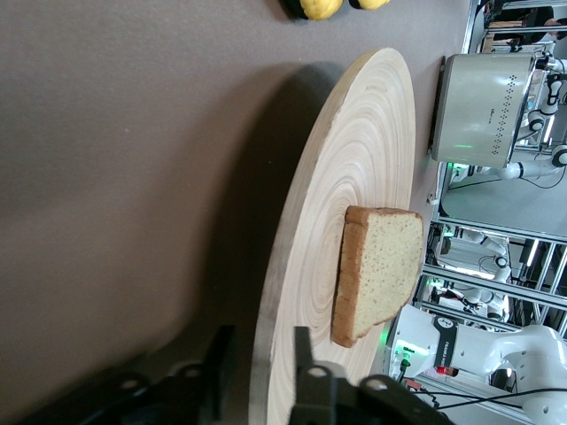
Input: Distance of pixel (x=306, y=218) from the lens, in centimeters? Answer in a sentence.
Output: From where the picture was taken, pixel (x=306, y=218) is about 18.6 cm away.
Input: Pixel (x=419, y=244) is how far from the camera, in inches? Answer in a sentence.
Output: Pixel (x=419, y=244) lies at roughly 13.8 in from the camera.
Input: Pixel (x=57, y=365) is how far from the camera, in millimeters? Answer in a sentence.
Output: The distance from the camera to pixel (x=57, y=365) is 94 mm.
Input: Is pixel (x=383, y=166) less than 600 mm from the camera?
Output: Yes.
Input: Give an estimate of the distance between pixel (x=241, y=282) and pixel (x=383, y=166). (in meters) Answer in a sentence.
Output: A string stretched from pixel (x=241, y=282) to pixel (x=383, y=166) would measure 0.182 m.
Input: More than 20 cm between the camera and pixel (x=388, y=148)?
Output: Yes.
